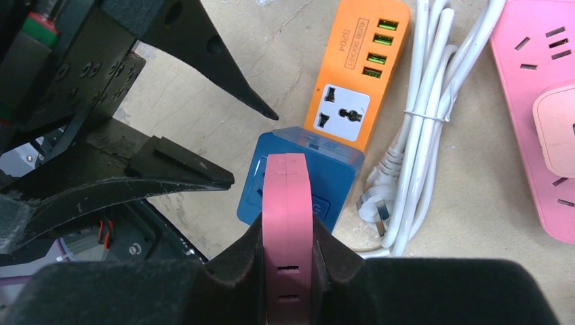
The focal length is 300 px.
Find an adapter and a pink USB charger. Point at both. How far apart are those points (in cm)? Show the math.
Adapter: at (370, 28), depth ~ 19.6 cm
Pink USB charger: at (533, 33), depth ~ 16.3 cm
Difference across the image ~ 8.5 cm
Depth difference = 19.6 - 16.3 = 3.3 cm
Distance = sqrt(difference across the image**2 + depth difference**2) = sqrt(8.5**2 + 3.3**2) = 9.1 cm
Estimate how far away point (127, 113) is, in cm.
32.4
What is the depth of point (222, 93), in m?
0.278
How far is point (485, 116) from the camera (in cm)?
20.7
